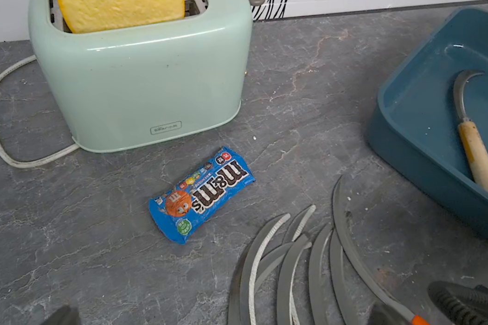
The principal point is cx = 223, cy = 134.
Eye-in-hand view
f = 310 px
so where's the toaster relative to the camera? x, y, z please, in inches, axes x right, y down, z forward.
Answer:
(-3.0, -2.1, 12.5)
